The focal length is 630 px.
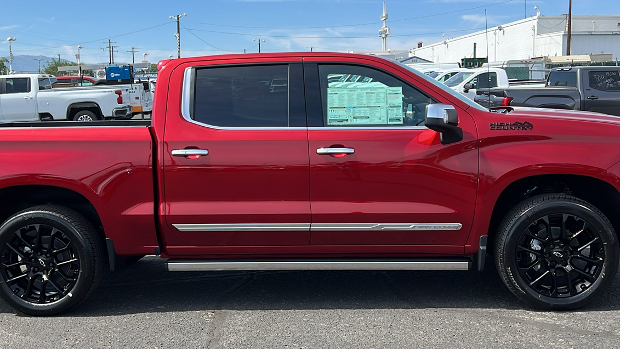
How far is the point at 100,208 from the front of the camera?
4.39 meters

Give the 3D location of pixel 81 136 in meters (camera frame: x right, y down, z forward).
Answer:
(-1.61, -0.26, 4.36)

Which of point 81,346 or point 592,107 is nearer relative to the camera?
point 81,346

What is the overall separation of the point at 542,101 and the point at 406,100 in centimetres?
1072

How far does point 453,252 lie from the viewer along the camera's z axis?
4478mm

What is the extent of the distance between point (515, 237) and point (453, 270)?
528 millimetres

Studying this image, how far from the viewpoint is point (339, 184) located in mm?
4326

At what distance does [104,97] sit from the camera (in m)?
17.9

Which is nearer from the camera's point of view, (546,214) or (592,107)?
(546,214)

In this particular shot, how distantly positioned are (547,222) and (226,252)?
7.40ft

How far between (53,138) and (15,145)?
29 centimetres

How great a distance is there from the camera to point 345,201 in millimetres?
4343

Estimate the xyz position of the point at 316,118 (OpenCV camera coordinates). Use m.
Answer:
(0.04, -0.40, 4.41)

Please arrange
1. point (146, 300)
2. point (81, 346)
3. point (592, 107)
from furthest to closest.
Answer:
point (592, 107) → point (146, 300) → point (81, 346)

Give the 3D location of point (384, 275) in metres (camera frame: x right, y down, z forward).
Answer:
(0.63, 0.86, 5.42)

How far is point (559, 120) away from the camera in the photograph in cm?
443

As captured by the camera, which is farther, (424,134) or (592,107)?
(592,107)

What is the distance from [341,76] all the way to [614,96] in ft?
38.8

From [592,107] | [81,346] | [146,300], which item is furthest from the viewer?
[592,107]

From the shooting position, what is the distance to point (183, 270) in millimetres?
4467

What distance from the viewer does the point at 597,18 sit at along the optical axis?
6771 cm

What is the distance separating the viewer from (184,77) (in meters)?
4.54

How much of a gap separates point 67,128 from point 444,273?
327 cm
